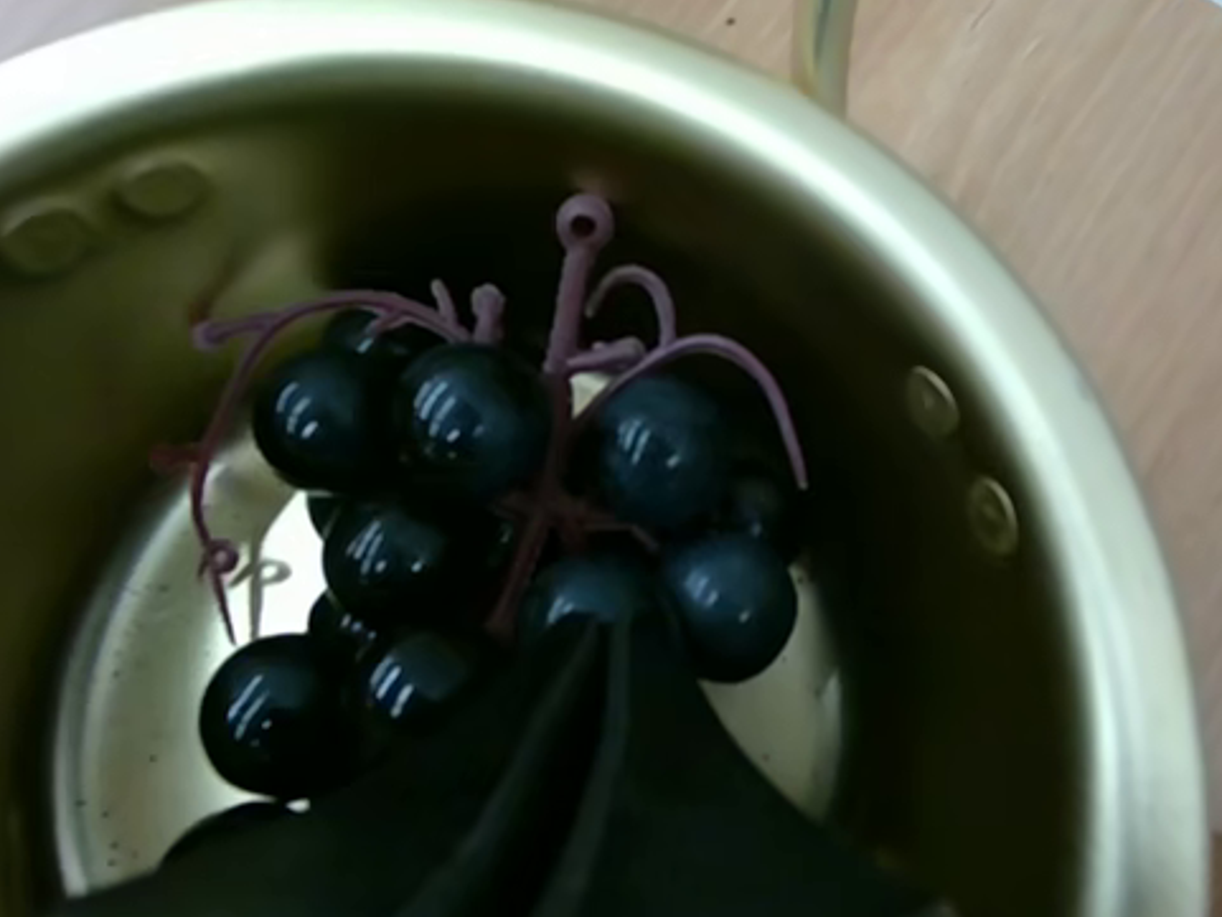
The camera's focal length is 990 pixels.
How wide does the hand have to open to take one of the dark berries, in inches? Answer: 0.8 inches
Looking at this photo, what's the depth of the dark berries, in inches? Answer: 5.0 inches
